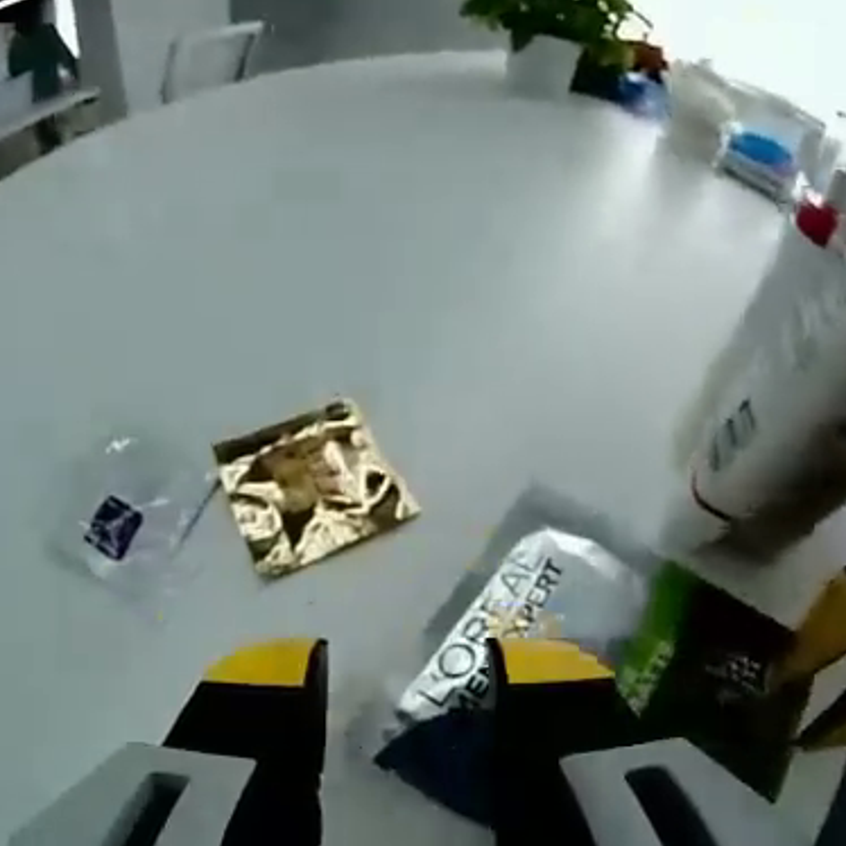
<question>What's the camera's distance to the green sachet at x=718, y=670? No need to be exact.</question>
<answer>13 centimeters.</answer>
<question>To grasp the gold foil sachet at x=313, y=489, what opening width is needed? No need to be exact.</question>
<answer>6 centimeters.</answer>
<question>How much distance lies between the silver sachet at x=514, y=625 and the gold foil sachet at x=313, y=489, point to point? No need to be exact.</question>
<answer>9 centimeters.</answer>
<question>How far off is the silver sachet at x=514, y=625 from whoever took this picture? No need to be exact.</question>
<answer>15 centimeters.</answer>
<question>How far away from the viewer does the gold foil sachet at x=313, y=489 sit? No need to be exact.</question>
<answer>18 centimeters.</answer>
